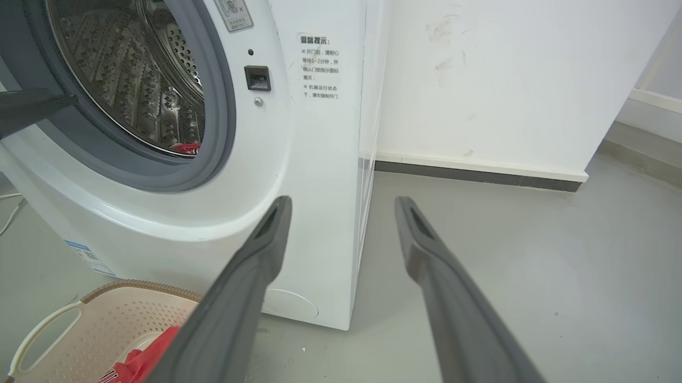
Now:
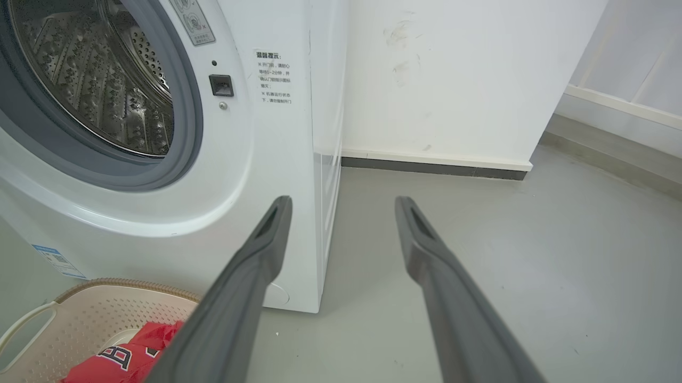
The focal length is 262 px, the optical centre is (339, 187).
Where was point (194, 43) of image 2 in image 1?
[229, 29]
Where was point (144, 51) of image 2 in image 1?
[179, 49]
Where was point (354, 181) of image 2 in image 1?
[387, 187]
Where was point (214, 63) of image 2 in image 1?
[250, 52]
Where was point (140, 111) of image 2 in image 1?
[174, 110]
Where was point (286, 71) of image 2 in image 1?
[335, 59]
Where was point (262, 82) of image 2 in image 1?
[305, 73]
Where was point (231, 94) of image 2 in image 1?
[268, 89]
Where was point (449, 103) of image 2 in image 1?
[496, 105]
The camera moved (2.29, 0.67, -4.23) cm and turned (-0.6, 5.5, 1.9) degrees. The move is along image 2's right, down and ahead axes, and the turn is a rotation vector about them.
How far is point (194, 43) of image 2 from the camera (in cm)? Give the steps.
Match in image 1: (229, 29)
Lens distortion: small
Corrected for the turn = (229, 29) rotated by (0.6, -5.5, -1.9) degrees = (192, 22)
Shift in y = 22 - 43 = -21 px
Pixels from centre = 22 - 187 = -165 px
Depth = (focal length * move down - pixels from centre * move ahead) / shift = (262 * 0.67 - (-165) * (-4.23)) / (-21) = (175.54 - 697.95) / (-21) = -522.41 / (-21) = 24.9 cm
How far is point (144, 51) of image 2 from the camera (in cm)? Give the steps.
Match in image 1: (179, 49)
Lens distortion: too large to triangulate
Depth by eye: about 64.9 cm
